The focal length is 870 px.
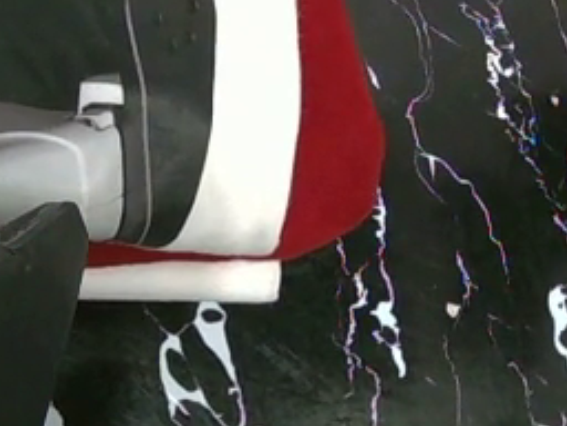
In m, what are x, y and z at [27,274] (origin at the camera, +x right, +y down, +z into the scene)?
(-0.036, 0.008, 0.128)

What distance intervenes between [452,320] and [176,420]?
0.113 m

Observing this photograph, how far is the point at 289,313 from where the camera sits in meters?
0.291

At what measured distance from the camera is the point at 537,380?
0.333m

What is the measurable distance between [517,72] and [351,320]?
6.06 inches

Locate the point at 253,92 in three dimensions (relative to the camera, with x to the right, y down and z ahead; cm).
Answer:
(-0.6, -2.7, 18.9)

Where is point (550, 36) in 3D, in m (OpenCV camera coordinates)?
(0.129, -0.085, 0.403)

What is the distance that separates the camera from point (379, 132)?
0.777ft

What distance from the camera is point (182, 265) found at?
0.698ft

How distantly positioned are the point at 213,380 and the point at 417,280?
0.090 meters

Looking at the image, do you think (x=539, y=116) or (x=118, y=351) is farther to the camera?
(x=539, y=116)

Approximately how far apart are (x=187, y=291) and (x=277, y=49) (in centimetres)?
6.6

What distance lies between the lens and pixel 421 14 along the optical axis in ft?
1.199

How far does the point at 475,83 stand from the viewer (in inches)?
14.50

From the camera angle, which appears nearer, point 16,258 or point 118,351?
point 16,258

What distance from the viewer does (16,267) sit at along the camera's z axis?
12.3 cm

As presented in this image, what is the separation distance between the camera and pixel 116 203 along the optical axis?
0.560 feet

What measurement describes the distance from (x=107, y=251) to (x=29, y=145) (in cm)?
3.6

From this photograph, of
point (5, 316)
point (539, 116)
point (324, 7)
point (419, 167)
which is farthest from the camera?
point (539, 116)

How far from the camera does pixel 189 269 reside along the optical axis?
215 millimetres

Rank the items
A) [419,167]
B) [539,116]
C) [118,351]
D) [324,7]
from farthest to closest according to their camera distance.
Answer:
[539,116] → [419,167] → [118,351] → [324,7]

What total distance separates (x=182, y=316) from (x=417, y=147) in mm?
122

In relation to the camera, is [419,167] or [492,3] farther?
[492,3]
